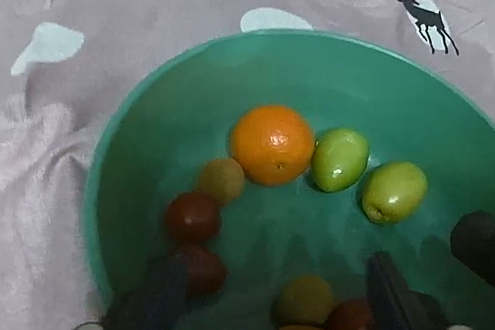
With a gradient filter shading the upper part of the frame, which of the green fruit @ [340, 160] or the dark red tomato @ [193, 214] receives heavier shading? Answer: The green fruit.
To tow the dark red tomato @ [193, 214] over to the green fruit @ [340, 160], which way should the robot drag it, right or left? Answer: Right.
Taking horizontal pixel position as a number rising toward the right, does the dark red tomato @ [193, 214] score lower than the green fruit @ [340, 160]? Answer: Yes.
